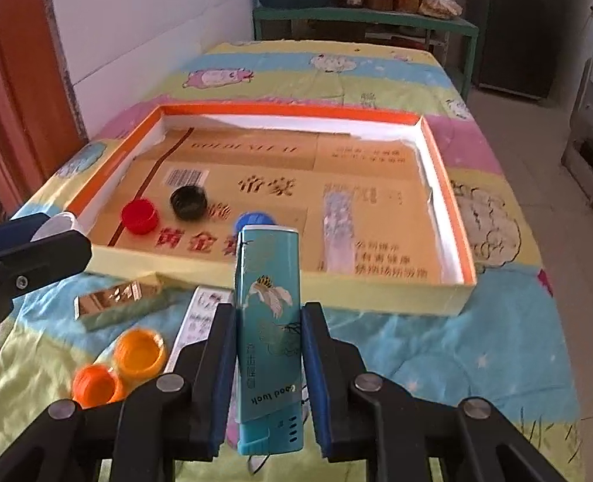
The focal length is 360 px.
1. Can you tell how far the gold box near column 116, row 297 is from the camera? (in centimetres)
20.8cm
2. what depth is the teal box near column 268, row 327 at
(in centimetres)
11.5cm
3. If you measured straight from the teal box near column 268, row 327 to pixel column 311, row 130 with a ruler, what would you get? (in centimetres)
30.5cm
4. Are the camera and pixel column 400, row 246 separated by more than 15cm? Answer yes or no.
Yes
